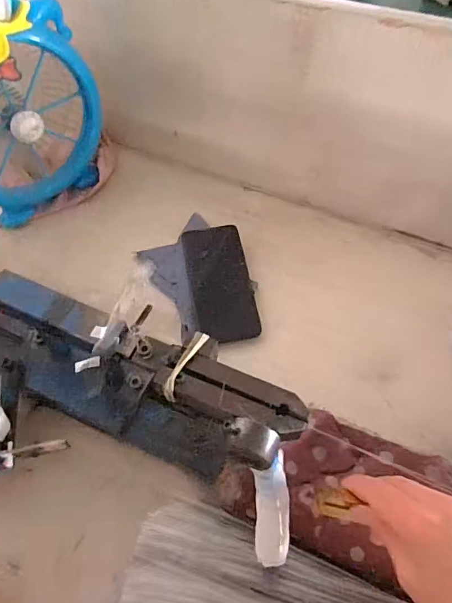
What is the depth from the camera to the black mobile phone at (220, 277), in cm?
56.1
